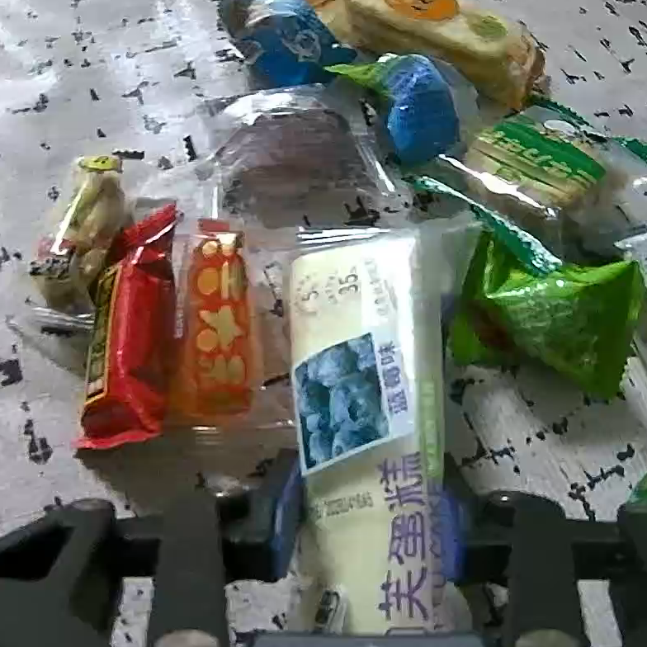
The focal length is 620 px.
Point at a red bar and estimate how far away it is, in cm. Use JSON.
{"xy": [132, 332], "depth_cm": 14.8}
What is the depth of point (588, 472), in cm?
17.8
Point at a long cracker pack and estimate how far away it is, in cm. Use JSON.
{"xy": [433, 18], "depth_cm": 22.7}
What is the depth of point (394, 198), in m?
0.208
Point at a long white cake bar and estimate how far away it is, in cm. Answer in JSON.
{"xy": [367, 365], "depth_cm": 14.4}
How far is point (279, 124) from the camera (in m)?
0.189
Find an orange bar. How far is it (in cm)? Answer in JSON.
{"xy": [214, 323], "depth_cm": 15.4}
